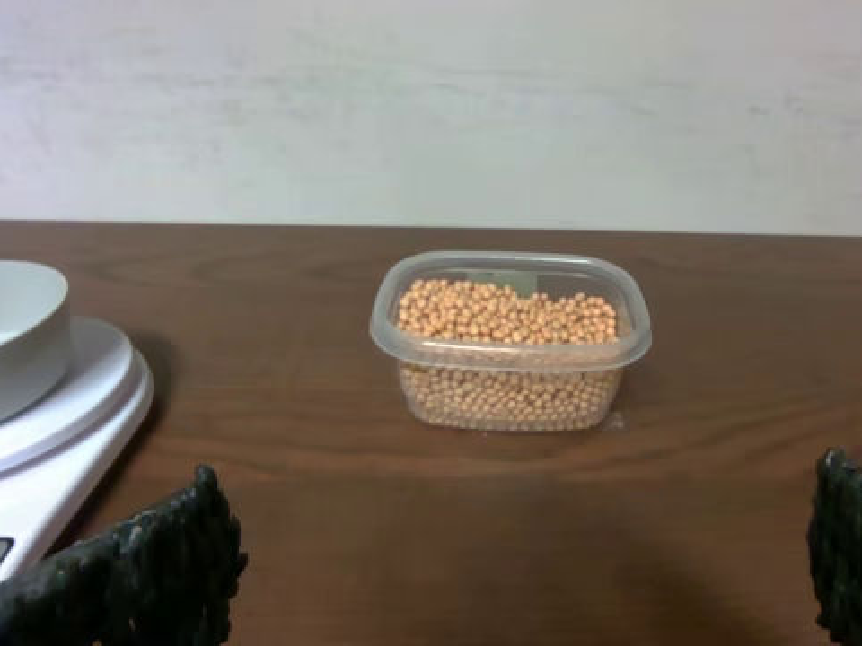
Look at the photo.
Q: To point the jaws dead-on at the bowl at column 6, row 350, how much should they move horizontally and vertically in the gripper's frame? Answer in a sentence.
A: To line the gripper up with the bowl at column 6, row 350 in its own frame, it should move 238 mm left and 55 mm down.
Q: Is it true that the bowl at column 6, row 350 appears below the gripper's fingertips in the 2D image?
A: No.
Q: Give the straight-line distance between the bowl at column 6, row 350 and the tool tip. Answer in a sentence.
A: From the end effector fingertips to the bowl at column 6, row 350 it is 296 mm.
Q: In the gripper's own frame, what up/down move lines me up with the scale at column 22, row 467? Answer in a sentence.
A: For the arm to point straight at the scale at column 22, row 467, its up/down shift in the end effector's frame is 114 mm down.
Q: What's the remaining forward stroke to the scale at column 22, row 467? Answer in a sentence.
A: Measured along the approach axis, the fingertips are short of the scale by 156 mm.
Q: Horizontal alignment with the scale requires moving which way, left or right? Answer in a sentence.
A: The side of the gripper that the scale is on is the left.
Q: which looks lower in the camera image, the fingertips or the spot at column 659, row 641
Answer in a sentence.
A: The spot at column 659, row 641 is lower in the camera image.
